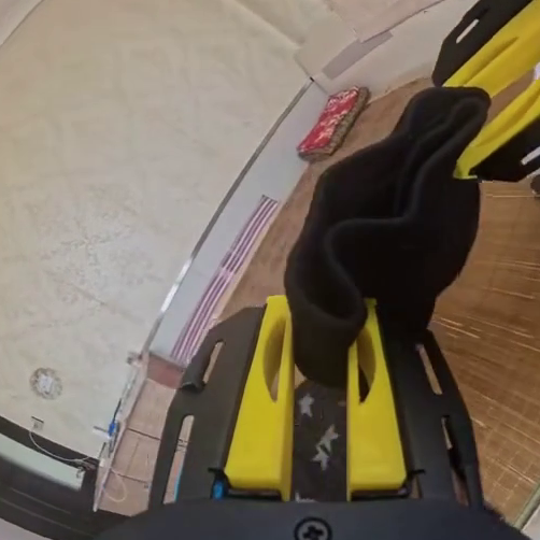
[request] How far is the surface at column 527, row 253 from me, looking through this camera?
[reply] Roughly 15.7 inches.
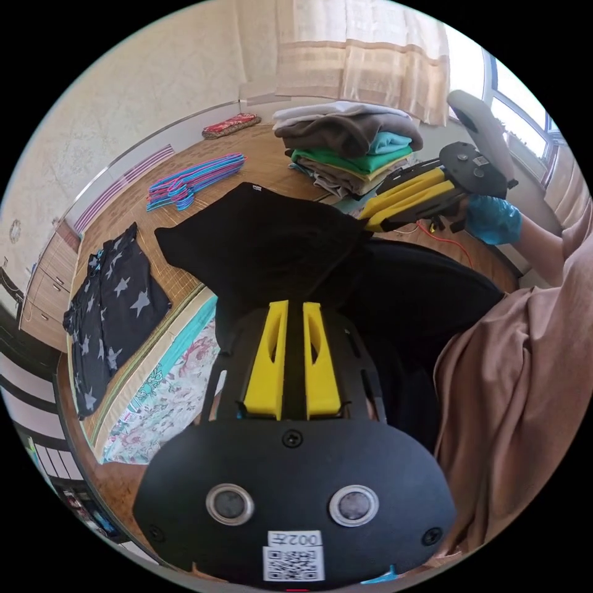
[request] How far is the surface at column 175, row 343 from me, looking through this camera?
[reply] Roughly 9.5 inches.
